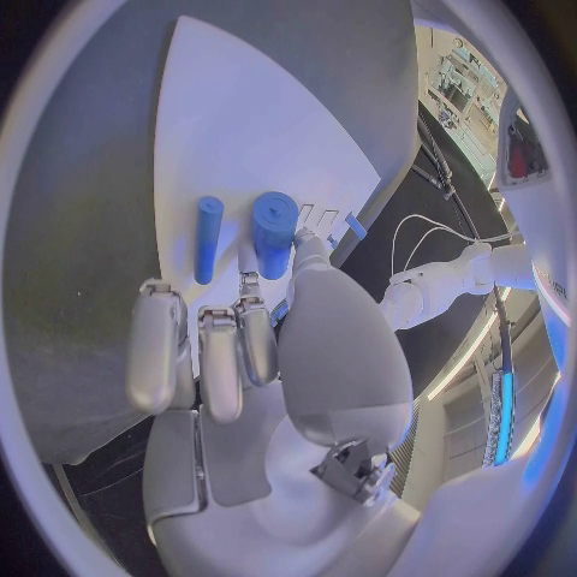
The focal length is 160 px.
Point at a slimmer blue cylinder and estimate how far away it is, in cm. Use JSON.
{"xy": [207, 237], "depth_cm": 8.2}
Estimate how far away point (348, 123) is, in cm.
11.3
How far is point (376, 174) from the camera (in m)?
0.253
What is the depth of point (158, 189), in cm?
5.7
